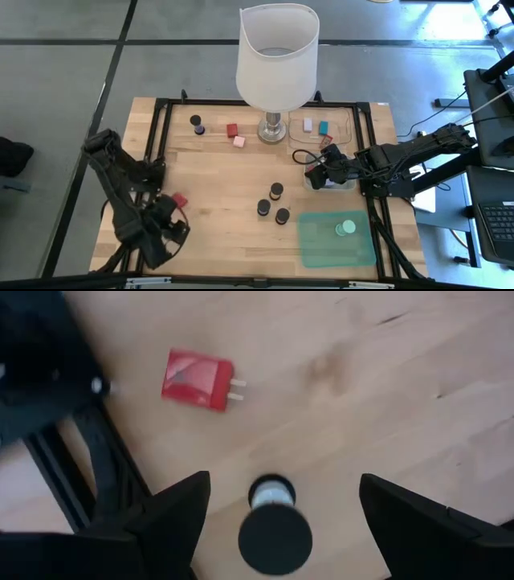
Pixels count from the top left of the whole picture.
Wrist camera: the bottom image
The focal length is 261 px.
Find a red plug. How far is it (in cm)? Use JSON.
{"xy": [198, 380], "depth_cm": 23.1}
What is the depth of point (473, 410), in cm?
25.7
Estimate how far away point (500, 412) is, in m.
0.257
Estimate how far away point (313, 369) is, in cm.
25.4
